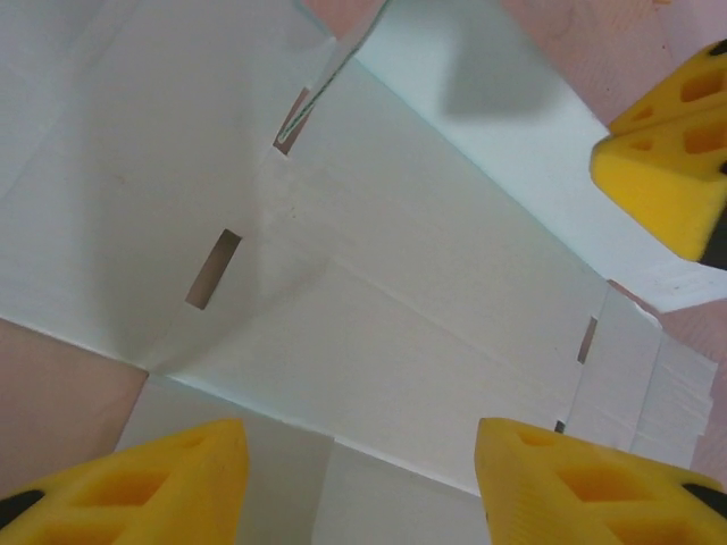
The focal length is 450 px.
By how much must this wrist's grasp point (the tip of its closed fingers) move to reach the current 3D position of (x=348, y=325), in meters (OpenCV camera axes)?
(-0.003, -0.020, 0.042)

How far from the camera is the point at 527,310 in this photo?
0.177 meters

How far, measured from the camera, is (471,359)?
161mm

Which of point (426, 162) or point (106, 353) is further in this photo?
point (426, 162)

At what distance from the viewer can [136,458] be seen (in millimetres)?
73

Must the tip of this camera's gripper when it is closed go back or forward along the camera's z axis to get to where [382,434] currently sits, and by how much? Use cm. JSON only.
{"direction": "forward", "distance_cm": 4.4}

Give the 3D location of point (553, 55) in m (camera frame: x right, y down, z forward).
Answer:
(0.128, -0.142, 0.287)

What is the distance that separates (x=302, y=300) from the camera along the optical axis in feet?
0.416

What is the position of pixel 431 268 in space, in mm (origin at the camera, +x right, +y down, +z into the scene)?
(25, -2, 151)

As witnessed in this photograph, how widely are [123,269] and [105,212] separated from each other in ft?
0.045

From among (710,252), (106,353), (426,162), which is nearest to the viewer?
(106,353)

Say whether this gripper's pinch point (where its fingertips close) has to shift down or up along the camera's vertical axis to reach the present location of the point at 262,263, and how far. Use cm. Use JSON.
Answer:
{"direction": "up", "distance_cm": 3.8}

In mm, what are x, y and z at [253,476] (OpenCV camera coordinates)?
(-26, 51, 111)

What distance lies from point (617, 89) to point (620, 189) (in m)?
0.285

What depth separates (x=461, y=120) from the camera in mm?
143

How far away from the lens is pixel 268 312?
0.121 m

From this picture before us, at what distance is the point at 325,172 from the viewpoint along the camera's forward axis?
0.131 m

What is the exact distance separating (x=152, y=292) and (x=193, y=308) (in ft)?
0.033

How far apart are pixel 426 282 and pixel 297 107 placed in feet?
0.225

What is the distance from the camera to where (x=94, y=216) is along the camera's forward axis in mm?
101

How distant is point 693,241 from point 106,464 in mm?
145

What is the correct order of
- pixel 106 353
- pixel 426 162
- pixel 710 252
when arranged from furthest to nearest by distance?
1. pixel 426 162
2. pixel 710 252
3. pixel 106 353

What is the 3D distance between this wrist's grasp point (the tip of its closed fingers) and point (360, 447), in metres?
0.042

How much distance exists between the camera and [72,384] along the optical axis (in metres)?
0.093

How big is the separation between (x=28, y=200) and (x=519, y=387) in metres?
0.166

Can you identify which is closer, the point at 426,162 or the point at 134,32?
the point at 134,32

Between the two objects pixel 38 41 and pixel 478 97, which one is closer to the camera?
pixel 38 41
